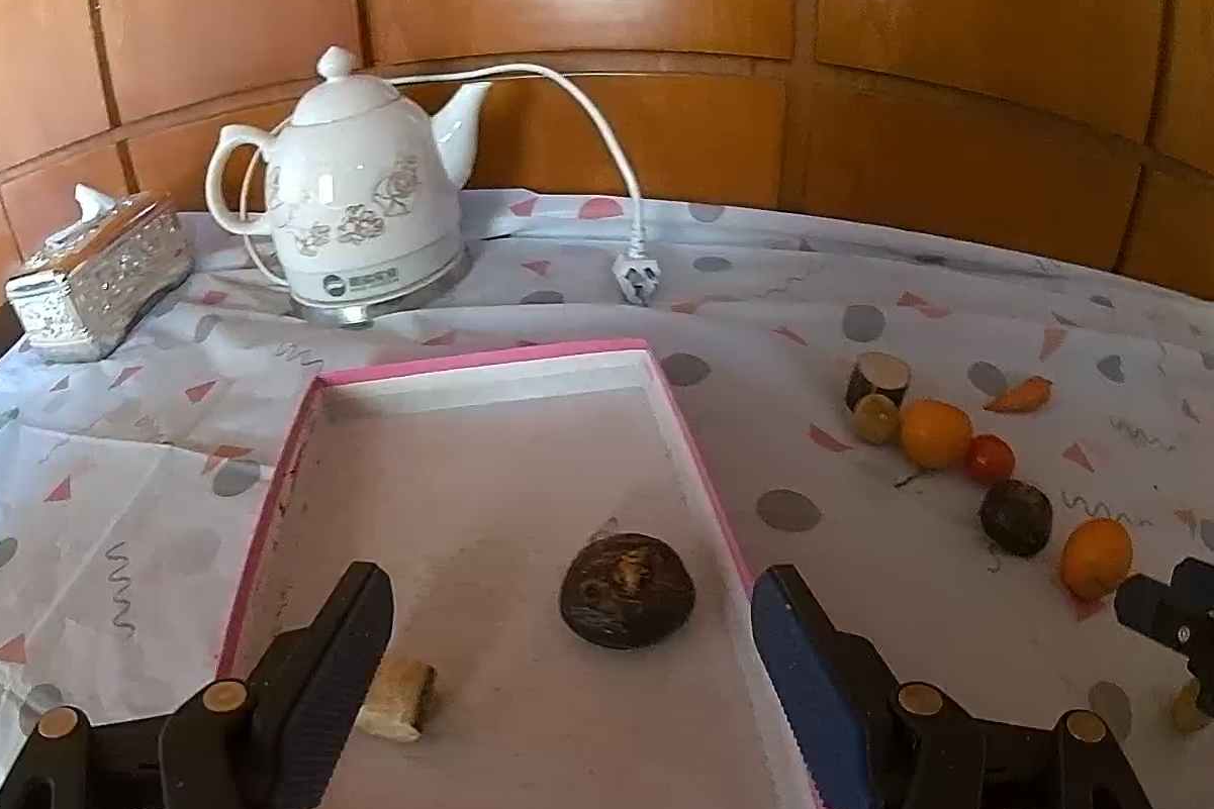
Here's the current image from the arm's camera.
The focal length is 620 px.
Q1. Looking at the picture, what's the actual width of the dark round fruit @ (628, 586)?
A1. Looks like 48 mm.

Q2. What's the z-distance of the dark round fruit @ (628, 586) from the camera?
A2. That's 211 mm.

